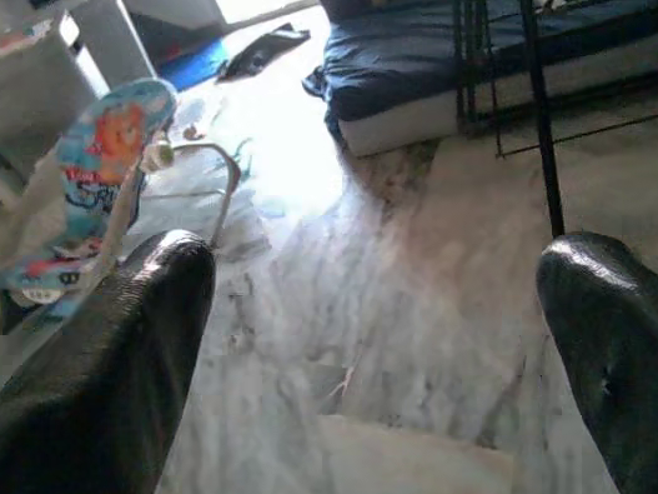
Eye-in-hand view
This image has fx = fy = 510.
From the viewpoint of this photo, point 337,278 is 107.8 cm away.
The camera is separated from point 496,44 by 112.9 cm.
Of point 586,355 and point 230,487, the shallower in depth is point 586,355.
Straight-line distance, point 48,193 to point 230,487: 90.8 cm.
